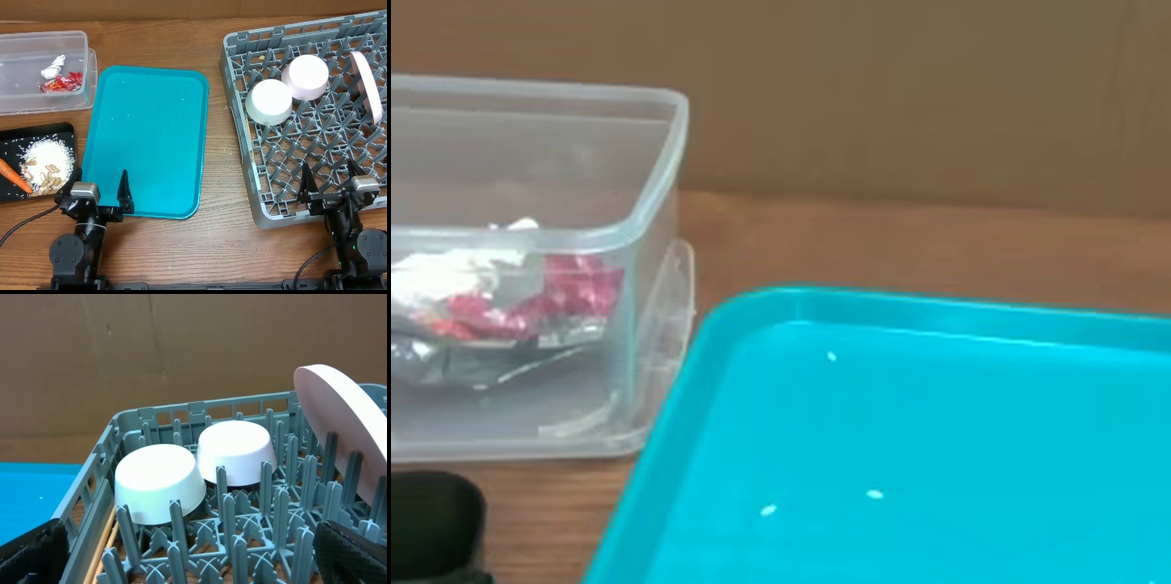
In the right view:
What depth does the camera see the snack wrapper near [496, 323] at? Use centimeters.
About 33.8 centimeters.

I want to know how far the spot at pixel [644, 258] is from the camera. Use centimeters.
About 34.1 centimeters.

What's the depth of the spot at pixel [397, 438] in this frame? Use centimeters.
About 37.6 centimeters.

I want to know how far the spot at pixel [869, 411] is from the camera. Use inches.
About 15.6 inches.

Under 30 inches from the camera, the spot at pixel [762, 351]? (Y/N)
Y.

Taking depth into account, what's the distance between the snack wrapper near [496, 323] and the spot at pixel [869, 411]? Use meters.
About 0.159 meters.

